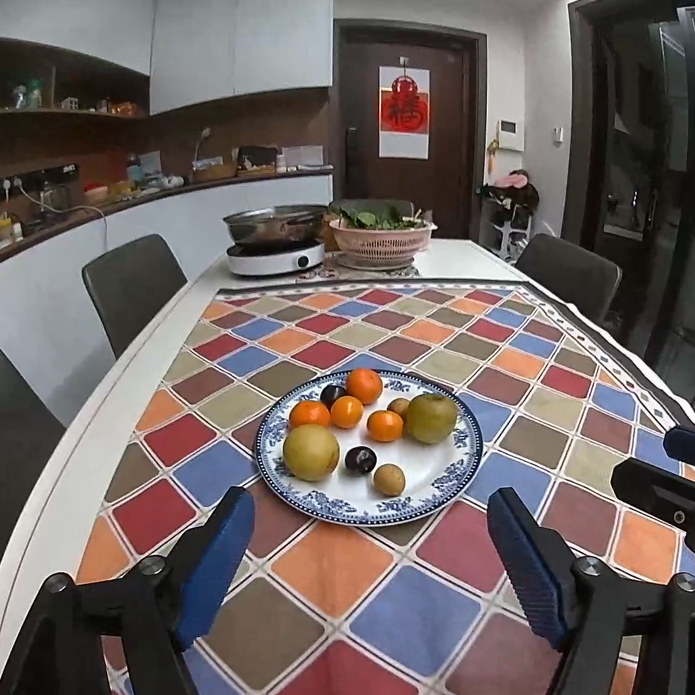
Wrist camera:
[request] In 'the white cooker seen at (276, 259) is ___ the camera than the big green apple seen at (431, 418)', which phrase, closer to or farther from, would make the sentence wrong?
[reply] closer to
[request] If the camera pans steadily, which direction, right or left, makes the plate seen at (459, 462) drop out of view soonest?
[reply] left
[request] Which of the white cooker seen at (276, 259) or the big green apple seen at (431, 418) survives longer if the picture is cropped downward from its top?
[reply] the big green apple
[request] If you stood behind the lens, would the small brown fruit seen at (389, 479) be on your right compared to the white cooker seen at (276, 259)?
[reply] yes
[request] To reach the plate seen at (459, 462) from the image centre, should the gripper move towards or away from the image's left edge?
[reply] away from
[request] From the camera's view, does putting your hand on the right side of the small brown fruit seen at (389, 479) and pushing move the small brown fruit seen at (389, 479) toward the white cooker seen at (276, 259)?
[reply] yes
